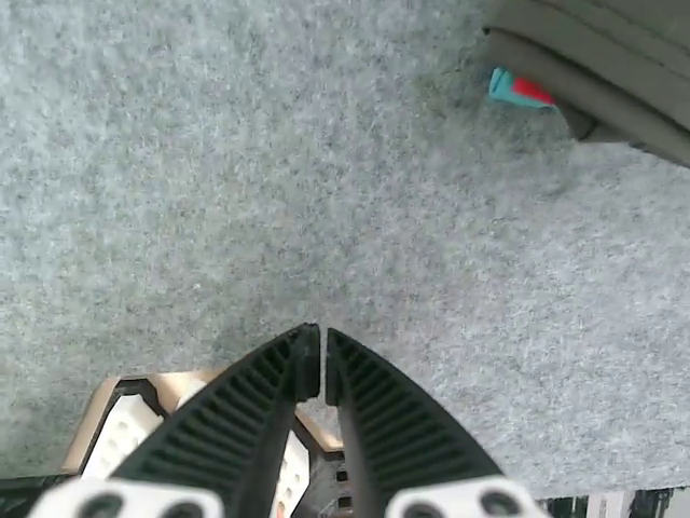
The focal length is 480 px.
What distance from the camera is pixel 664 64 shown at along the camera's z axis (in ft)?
0.493

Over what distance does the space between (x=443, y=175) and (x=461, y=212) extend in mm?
19

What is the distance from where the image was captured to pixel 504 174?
21.8 centimetres

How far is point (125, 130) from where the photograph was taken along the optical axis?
20.0 centimetres

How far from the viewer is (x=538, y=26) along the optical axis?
151 mm

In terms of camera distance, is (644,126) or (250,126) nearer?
(644,126)

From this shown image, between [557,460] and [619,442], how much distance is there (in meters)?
0.035

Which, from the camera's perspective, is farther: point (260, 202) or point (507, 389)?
point (507, 389)

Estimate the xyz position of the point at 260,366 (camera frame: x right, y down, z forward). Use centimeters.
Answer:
(-2.3, 2.5, 11.6)

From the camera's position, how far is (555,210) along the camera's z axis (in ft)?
0.738

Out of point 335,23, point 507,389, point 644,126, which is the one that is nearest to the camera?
point 644,126

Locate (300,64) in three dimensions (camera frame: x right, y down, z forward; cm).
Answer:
(-2.2, -7.9, 19.7)

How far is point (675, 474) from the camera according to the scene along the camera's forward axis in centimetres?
27.7

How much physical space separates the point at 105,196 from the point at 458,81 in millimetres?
157

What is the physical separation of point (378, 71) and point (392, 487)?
166 millimetres

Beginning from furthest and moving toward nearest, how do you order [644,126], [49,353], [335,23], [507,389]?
1. [507,389]
2. [49,353]
3. [335,23]
4. [644,126]

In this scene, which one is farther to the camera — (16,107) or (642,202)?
(642,202)

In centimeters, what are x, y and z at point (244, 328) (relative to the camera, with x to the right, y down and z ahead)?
(-5.3, 3.2, 23.0)

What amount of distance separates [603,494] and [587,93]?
0.233 meters

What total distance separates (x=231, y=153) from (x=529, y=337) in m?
0.167

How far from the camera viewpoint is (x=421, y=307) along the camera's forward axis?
0.234 m

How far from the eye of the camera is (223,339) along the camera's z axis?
0.755 feet

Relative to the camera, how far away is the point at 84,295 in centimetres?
21.9
